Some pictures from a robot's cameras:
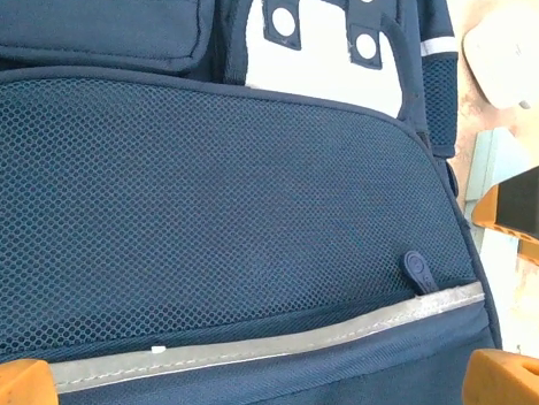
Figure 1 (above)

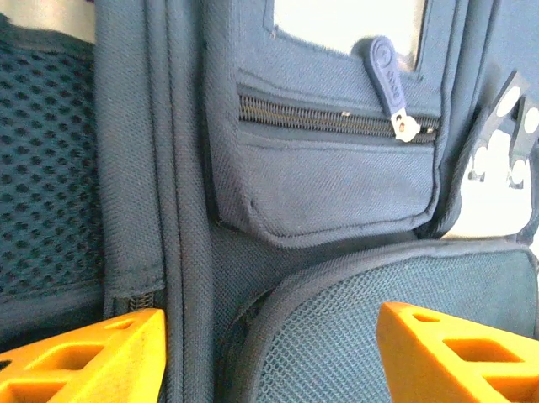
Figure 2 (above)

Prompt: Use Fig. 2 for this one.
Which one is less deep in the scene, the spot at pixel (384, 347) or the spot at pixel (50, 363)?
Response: The spot at pixel (50, 363) sits closer.

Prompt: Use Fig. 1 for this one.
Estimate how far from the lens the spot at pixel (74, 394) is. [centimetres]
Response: Somewhere near 10.6 centimetres.

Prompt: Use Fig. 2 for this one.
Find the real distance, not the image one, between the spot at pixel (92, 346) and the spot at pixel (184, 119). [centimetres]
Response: They're about 6.1 centimetres apart.

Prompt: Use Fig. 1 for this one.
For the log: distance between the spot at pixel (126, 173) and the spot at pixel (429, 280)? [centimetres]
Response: Roughly 12.3 centimetres in a straight line.

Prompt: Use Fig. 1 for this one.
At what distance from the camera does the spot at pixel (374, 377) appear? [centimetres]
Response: Looks like 15.5 centimetres.

